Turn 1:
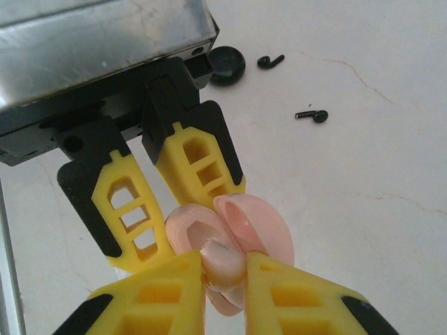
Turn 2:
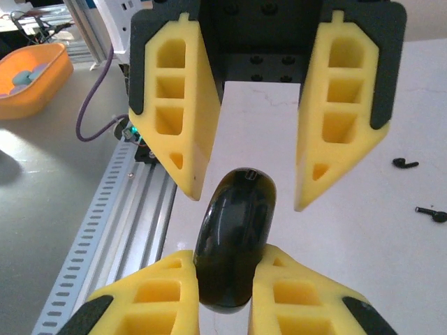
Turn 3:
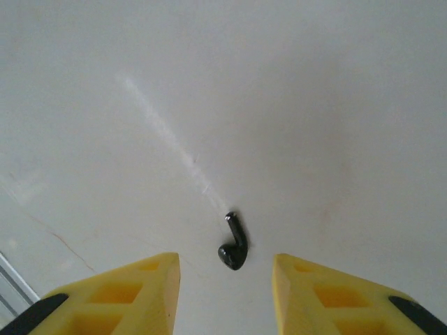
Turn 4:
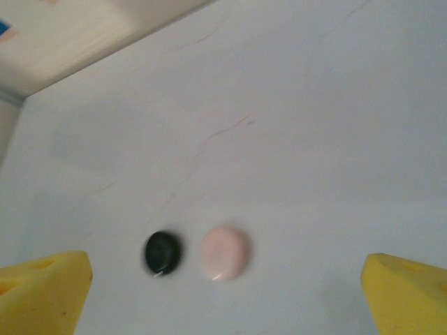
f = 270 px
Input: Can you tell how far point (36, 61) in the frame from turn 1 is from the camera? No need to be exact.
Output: 0.08 m
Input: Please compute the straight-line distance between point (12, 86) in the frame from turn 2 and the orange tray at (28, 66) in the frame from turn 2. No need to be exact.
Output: 0.08 m
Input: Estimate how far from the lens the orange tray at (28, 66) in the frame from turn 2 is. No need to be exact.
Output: 0.73 m
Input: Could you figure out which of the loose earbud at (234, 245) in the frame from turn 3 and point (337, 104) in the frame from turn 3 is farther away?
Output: the loose earbud at (234, 245) in the frame from turn 3
